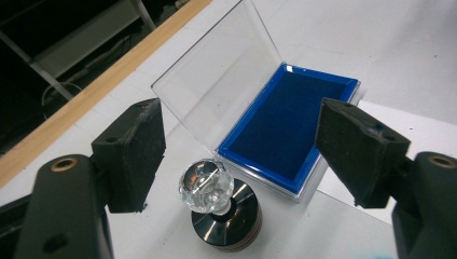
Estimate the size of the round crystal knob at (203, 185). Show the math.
Actual size ≈ 3.3 cm
Endpoints: (179, 184), (233, 188)
Size in pixels = √((233 - 179)² + (188 - 184)²) = 54 px
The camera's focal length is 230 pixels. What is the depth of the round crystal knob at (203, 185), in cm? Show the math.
Depth = focal length · actual size / size in pixels = 230 · 3.3 / 54 = 14.1 cm
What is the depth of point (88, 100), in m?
0.39
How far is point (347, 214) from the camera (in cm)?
17.7
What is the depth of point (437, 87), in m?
0.22
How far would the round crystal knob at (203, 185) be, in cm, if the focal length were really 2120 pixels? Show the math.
Depth = focal length · actual size / size in pixels = 2120 · 3.3 / 54 = 129.6 cm
